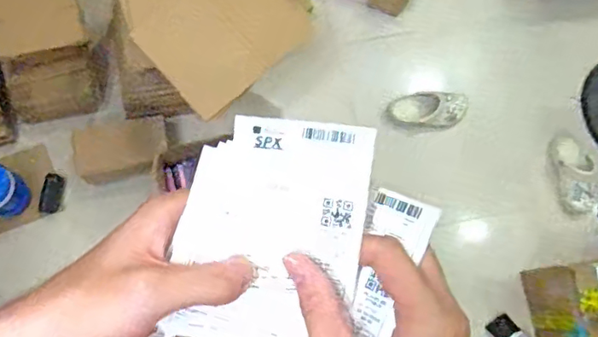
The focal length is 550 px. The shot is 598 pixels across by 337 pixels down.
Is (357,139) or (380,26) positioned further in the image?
(380,26)

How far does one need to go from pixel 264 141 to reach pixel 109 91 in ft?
4.428

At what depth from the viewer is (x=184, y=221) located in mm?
298

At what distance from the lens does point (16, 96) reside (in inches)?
53.90

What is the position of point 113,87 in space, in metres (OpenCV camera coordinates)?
(-0.537, -0.234, 1.526)

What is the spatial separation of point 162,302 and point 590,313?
1381 millimetres

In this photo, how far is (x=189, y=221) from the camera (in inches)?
11.73

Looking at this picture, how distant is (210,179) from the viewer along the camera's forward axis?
29.8cm

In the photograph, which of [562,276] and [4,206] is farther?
[562,276]

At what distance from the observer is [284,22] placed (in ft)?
4.764

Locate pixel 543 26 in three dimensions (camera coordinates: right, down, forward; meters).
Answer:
(0.781, -0.458, 1.865)

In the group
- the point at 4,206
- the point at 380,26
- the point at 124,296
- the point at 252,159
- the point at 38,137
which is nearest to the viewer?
the point at 124,296

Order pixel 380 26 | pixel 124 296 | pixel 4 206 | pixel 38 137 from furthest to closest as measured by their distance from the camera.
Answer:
pixel 380 26
pixel 38 137
pixel 4 206
pixel 124 296

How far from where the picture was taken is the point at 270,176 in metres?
0.305

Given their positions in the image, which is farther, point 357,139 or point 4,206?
point 4,206

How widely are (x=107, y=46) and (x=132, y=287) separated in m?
1.395

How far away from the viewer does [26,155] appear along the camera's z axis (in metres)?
1.432

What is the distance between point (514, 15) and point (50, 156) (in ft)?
5.083

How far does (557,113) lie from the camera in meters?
1.887

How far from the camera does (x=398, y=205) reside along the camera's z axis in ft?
1.081

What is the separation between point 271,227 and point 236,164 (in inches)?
1.64

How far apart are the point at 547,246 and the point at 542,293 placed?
0.295 metres

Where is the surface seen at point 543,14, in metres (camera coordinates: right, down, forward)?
(0.778, -0.494, 1.855)
